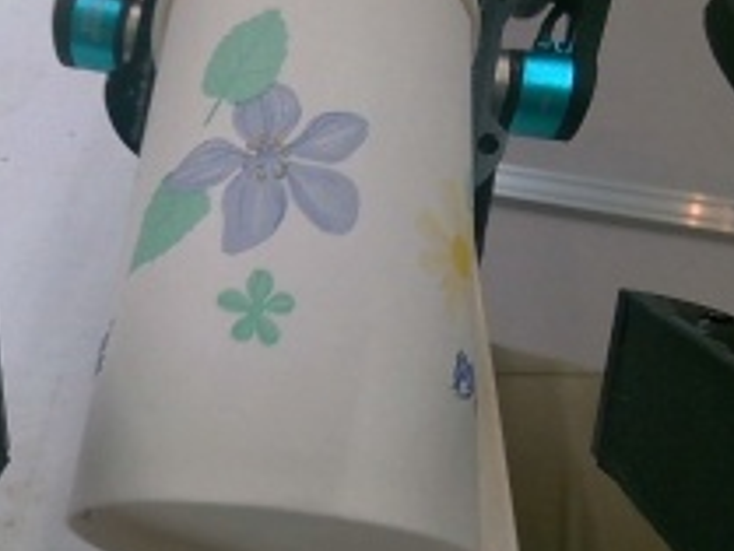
**Question:** By how much does the camera's distance to the spot at pixel <595, 194> exceed its distance to the cup at <286, 250>?
**Answer:** Close to 48.6 in.

**Question:** Depth of the spot at pixel <367, 307> from the viewer?
**Answer:** Close to 3.7 in.

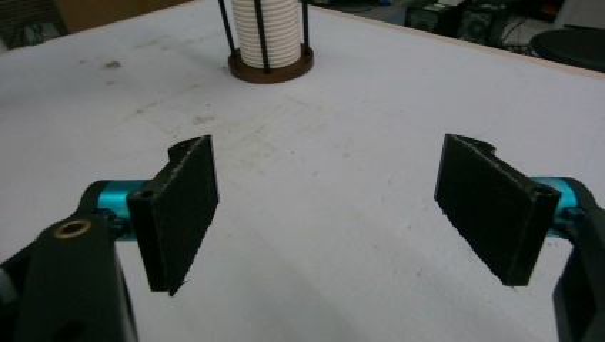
**Question:** By how much does the camera's distance to the spot at pixel <214, 245> exceed its distance to the spot at pixel <374, 327>?
**Answer:** Close to 1.6 in.

**Question:** Depth of the spot at pixel <253, 301> from the viewer?
**Answer:** Close to 6.8 in.

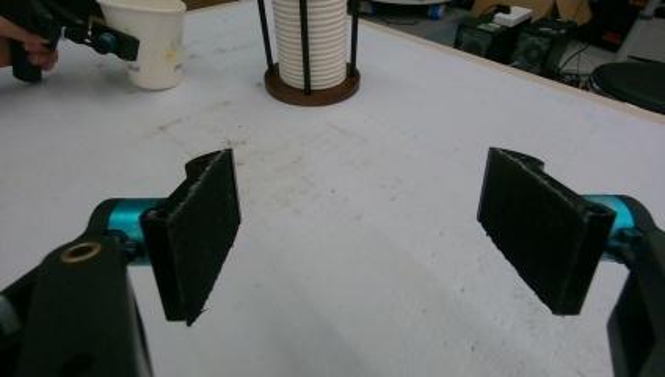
**Question:** By how much does the camera's distance to the cup at <152, 47> exceed its distance to the spot at pixel <582, 360>?
**Answer:** Close to 6.9 in.

**Question:** Depth of the spot at pixel <221, 49> from the viewer?
**Answer:** Close to 18.3 in.

